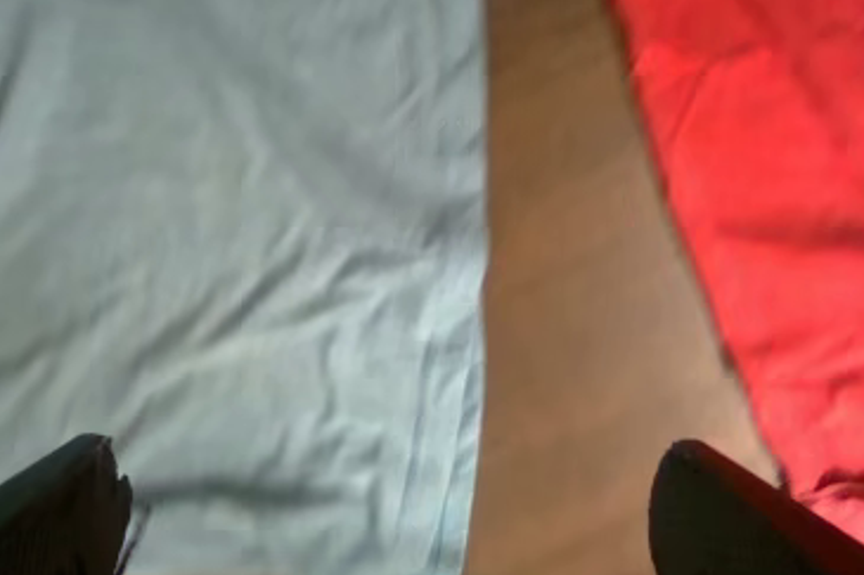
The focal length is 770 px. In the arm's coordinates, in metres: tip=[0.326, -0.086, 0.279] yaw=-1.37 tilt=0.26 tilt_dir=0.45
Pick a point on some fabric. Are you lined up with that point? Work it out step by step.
Fabric: pixel (57, 20)
Going straight down, the gripper lands at: (429, 168)
Gap right in the image ≈ -0.181 m
Gap up in the image ≈ 0.070 m
Image right, in the arm's axes = (cos(yaw), sin(yaw)) = (cos(-1.37), sin(-1.37)) = (0.199, -0.980)
Image up, in the arm's axes = (-sin(yaw), cos(yaw)) = (0.980, 0.199)
Move = gap right × image right + gap up × image up = -0.181 × (0.199, -0.980) + 0.070 × (0.980, 0.199) = (0.033, 0.191) m
Goal = tip + move = (0.326, -0.086) + (0.033, 0.191) = (0.359, 0.105) m
Distance to move = √(0.033² + 0.191²) = 0.194 m
Lined up (within 0.02 m)? 0.194 ≥ 0.02, so no
